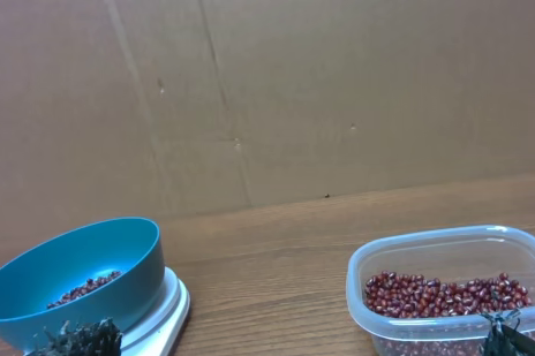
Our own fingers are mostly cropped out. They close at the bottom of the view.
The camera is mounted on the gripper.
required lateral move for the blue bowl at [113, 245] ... left
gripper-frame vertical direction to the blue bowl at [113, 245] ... down
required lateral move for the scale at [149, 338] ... left
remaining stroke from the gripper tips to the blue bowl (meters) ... 0.306
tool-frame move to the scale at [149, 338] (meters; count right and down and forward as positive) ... -0.150, 0.194, 0.200
